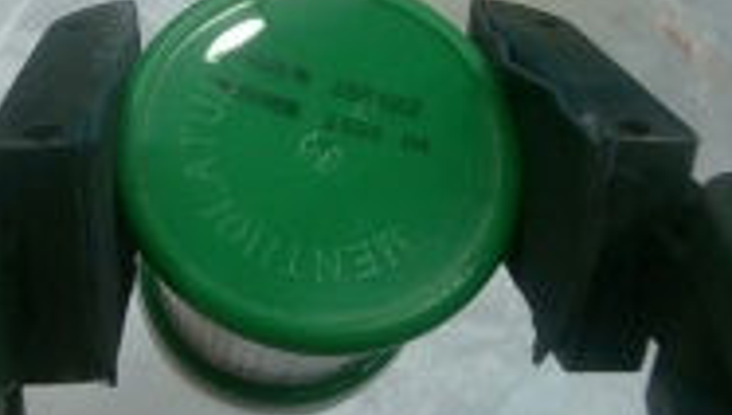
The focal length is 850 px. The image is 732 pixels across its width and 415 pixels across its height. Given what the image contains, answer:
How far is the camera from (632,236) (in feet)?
0.229

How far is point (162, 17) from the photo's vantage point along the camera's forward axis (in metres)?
0.265

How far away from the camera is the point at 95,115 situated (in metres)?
0.067

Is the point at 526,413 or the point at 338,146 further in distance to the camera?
the point at 526,413

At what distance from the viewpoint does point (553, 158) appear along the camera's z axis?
0.239 feet

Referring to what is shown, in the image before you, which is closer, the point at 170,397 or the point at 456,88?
the point at 456,88

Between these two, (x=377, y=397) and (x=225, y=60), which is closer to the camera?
(x=225, y=60)

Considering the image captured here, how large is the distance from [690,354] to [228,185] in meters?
0.037

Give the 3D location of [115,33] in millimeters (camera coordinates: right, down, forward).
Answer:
(-25, -17, 81)

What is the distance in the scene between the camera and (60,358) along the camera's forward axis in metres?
0.068

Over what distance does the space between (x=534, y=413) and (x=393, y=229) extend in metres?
0.161

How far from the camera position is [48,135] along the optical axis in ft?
0.214

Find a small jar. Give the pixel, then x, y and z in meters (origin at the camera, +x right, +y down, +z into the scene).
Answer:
(315,185), at (-0.005, -0.002, 0.073)

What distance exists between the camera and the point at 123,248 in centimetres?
7.7

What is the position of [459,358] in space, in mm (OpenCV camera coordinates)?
(23, 38, 226)

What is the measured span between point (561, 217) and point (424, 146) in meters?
0.013

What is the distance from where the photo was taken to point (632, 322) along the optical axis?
0.238 feet
